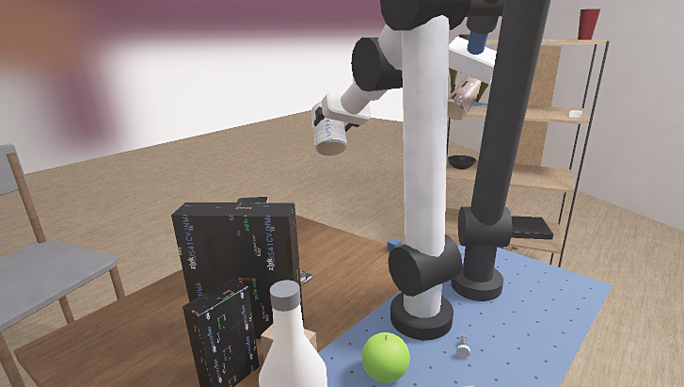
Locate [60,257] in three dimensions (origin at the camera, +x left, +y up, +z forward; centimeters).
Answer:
(103.0, -23.5, 151.0)

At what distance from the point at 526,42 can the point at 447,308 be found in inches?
19.44

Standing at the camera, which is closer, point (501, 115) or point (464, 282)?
point (501, 115)

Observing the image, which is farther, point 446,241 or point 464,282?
point 464,282

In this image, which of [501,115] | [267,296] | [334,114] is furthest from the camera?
[334,114]

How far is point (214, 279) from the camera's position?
732 mm

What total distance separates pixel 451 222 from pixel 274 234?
5.009ft

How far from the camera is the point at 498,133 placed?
0.708 metres

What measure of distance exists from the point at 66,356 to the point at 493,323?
0.811 metres

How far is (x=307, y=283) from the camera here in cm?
94.4

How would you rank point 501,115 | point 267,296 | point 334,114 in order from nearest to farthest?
point 501,115 < point 267,296 < point 334,114

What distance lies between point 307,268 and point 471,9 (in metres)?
0.687

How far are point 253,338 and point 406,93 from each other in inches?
18.85

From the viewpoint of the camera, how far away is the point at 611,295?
76.25 inches

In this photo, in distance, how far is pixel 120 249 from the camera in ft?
8.254

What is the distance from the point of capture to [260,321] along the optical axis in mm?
759

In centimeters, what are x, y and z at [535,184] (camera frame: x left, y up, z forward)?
(-84.2, 4.1, 173.5)

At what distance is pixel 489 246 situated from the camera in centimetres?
83.5

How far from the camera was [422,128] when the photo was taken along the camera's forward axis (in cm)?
64.9

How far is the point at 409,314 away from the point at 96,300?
1.860m

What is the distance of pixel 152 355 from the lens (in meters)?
0.745

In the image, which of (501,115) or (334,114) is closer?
(501,115)

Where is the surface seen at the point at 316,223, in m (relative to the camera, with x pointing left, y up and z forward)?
(0.078, -0.093, 1.244)
